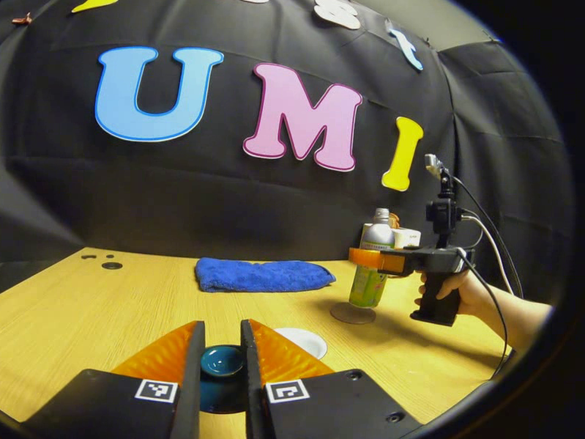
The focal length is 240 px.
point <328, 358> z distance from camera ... 26.4 cm
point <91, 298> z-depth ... 26.2 cm
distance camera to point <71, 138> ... 34.9 cm
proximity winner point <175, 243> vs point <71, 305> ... point <71, 305>
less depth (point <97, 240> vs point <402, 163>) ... point <97, 240>
